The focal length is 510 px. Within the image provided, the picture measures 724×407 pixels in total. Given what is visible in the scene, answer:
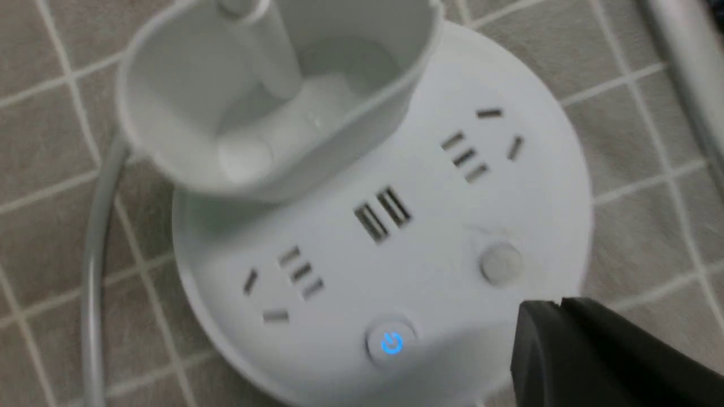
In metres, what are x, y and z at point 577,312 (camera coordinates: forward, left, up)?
(0.108, -0.045, -0.022)

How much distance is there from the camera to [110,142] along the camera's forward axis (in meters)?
0.18

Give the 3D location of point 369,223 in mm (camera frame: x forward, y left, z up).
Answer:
(156, -1, -4)

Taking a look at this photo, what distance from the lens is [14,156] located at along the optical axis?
0.18m

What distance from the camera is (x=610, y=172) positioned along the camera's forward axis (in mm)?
186

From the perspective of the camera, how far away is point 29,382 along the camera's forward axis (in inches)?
7.29

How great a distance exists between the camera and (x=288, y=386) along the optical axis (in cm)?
15.9

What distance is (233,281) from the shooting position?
0.16m

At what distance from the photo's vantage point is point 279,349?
15.7 cm

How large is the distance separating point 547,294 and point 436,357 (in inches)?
1.54

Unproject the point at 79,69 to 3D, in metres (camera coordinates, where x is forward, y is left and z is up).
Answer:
(0.185, 0.103, 0.051)

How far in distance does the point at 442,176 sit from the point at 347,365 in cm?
6.5

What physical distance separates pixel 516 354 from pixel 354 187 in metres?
0.07

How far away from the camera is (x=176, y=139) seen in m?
0.12

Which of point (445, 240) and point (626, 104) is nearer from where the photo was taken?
point (445, 240)

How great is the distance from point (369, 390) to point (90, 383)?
10.3 cm

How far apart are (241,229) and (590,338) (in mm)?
101

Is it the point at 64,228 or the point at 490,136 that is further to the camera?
the point at 64,228

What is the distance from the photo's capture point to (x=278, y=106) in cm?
15.9

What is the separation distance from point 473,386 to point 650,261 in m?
0.08

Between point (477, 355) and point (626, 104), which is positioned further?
point (626, 104)
